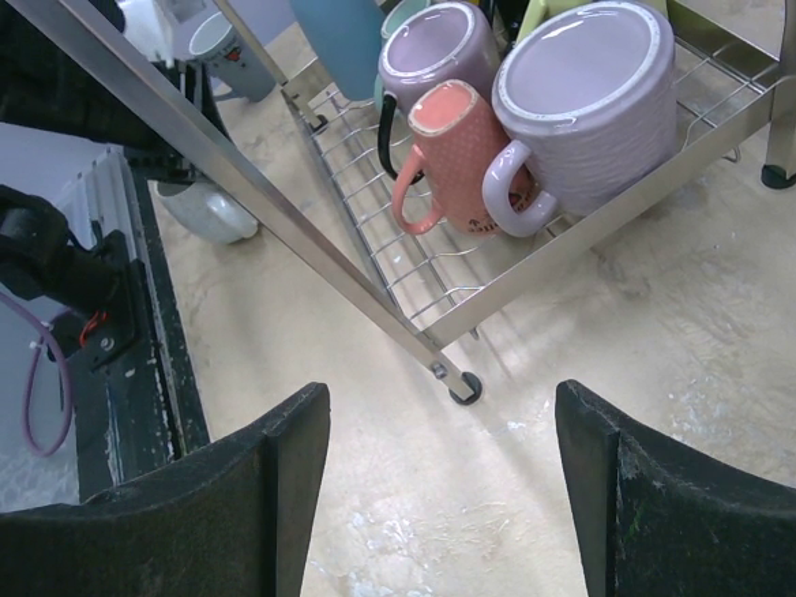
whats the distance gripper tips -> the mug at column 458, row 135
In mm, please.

approx 215mm

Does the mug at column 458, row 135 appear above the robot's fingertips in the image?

yes

